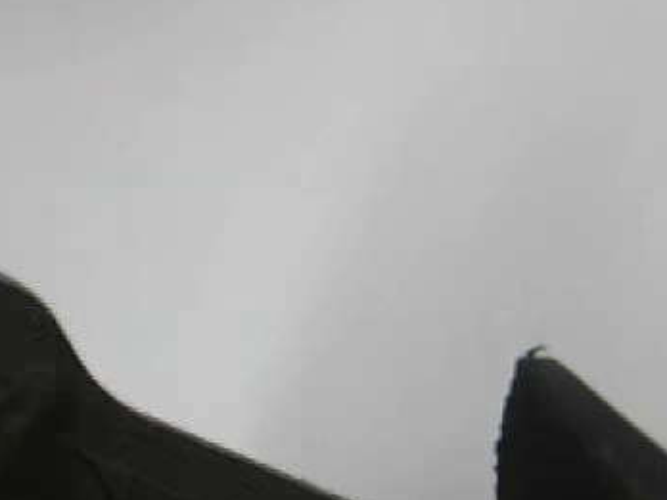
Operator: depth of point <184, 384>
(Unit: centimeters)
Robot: 31.0 cm
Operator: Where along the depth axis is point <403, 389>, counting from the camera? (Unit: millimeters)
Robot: 312 mm
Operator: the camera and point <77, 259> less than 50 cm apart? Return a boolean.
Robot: true
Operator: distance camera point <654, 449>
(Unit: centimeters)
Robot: 9.6 cm
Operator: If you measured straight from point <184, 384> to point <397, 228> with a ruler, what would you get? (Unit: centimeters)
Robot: 9.0 cm
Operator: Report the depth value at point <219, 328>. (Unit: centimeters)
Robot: 31.6 cm
